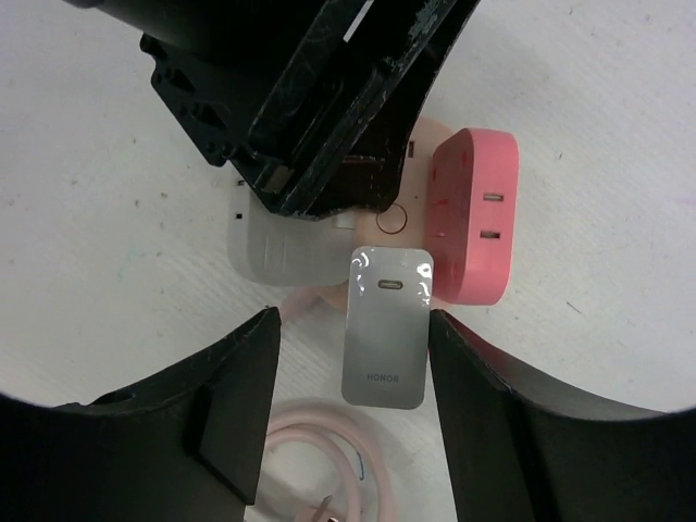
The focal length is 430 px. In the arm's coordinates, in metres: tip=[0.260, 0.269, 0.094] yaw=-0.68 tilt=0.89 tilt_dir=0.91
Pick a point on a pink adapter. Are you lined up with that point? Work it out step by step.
Pink adapter: at (472, 182)
Going straight down, the gripper lands at: (352, 319)
Gap right in the image: about 0.041 m
Gap up in the image: about 0.048 m
Image right, in the arm's axes = (cos(yaw), sin(yaw)) = (cos(-0.68), sin(-0.68)) = (0.778, -0.629)
Image up, in the arm's axes = (-sin(yaw), cos(yaw)) = (0.629, 0.778)
Move = gap right * image right + gap up * image up = 0.041 * (0.778, -0.629) + 0.048 * (0.629, 0.778) = (0.062, 0.012) m
Goal = tip + move = (0.260, 0.269) + (0.062, 0.012) = (0.322, 0.281) m
Distance to move = sqrt(0.062^2 + 0.012^2) = 0.063 m
Lined up (within 0.02 m)? 0.063 >= 0.02, so no
